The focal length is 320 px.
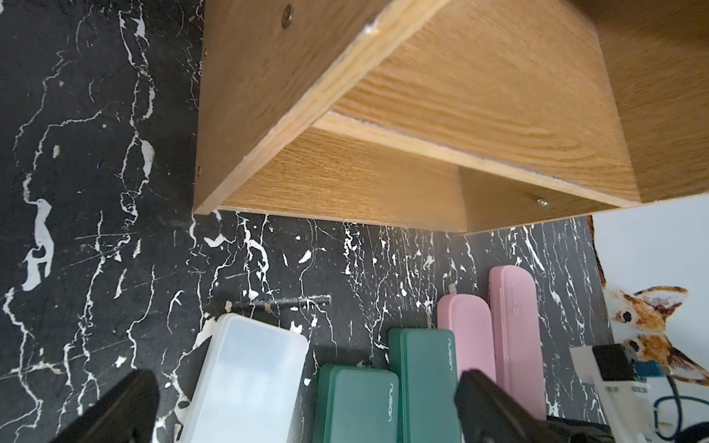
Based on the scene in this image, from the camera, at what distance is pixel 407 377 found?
0.305 metres

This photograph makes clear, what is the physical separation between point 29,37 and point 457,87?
277 mm

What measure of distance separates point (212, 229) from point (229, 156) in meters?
0.100

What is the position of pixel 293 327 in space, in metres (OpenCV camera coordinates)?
(-0.054, 0.083, 0.269)

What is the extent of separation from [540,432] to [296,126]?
0.104 metres

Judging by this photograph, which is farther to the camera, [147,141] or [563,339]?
[563,339]

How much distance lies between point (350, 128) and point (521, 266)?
46.6cm

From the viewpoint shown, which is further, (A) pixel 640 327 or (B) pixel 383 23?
(A) pixel 640 327

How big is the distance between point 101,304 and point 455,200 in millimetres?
364

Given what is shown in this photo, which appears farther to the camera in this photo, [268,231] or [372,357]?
[372,357]

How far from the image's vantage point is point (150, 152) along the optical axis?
0.721 ft

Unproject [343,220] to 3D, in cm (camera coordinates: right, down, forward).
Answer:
(-1.2, -0.2, 30.3)

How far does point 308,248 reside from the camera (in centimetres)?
29.1

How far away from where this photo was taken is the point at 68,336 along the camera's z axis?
0.175m

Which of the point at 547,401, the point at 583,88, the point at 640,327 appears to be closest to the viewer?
the point at 583,88

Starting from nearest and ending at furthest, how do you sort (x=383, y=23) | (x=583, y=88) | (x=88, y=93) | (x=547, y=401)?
(x=383, y=23) → (x=88, y=93) → (x=583, y=88) → (x=547, y=401)

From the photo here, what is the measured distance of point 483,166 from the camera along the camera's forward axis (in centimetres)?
17.2

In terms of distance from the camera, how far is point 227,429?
0.202 metres

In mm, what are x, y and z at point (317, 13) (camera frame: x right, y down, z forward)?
(-12, -59, 93)

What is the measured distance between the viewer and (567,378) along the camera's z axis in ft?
1.710

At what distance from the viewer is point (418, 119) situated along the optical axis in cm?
13.5

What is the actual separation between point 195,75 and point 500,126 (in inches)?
9.25

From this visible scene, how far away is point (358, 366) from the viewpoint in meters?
0.303
